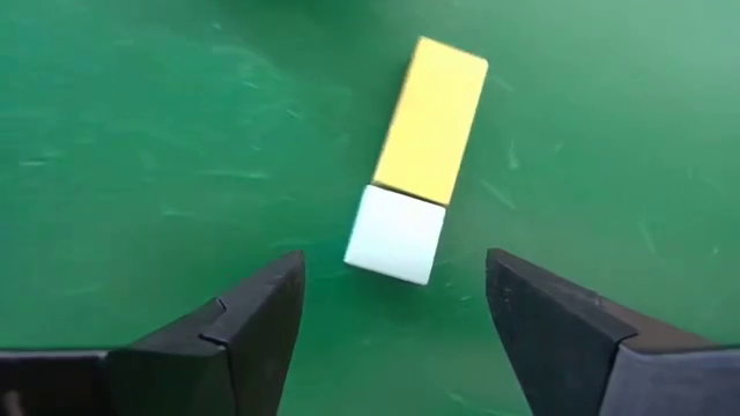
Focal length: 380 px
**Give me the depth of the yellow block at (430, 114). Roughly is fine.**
The yellow block at (430, 114) is at a depth of 15 cm.

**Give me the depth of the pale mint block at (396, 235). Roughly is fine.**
The pale mint block at (396, 235) is at a depth of 14 cm.

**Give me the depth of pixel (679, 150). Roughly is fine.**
Pixel (679, 150) is at a depth of 18 cm.

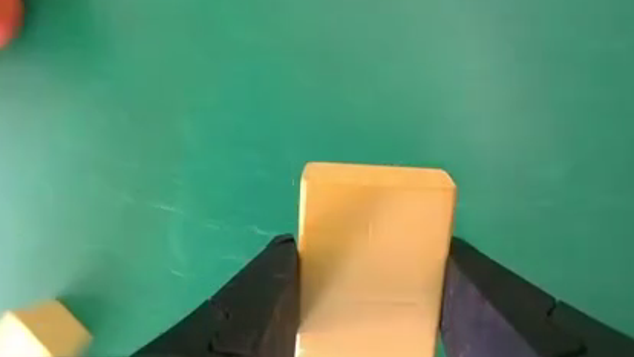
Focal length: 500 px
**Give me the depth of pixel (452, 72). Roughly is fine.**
Pixel (452, 72) is at a depth of 22 cm.

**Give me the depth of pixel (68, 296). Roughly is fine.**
Pixel (68, 296) is at a depth of 26 cm.

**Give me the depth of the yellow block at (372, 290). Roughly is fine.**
The yellow block at (372, 290) is at a depth of 9 cm.

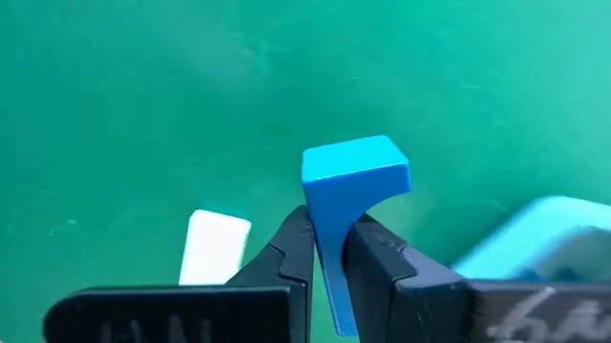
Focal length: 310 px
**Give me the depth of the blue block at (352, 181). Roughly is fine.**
The blue block at (352, 181) is at a depth of 9 cm.

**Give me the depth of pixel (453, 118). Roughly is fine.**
Pixel (453, 118) is at a depth of 17 cm.

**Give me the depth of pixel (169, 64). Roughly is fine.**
Pixel (169, 64) is at a depth of 15 cm.

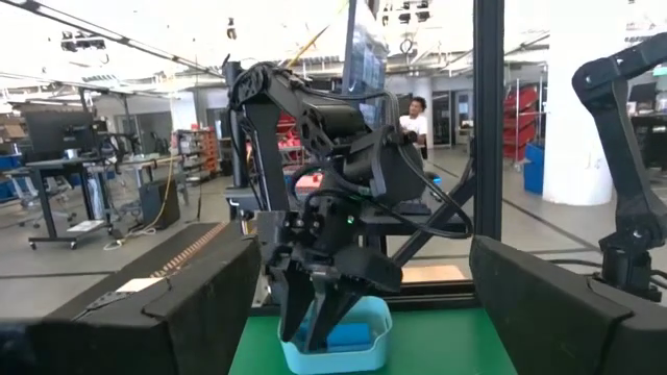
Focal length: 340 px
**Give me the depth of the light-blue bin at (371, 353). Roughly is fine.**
The light-blue bin at (371, 353) is at a depth of 44 cm.

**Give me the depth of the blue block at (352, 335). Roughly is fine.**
The blue block at (352, 335) is at a depth of 48 cm.

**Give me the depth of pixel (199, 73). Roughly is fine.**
Pixel (199, 73) is at a depth of 503 cm.

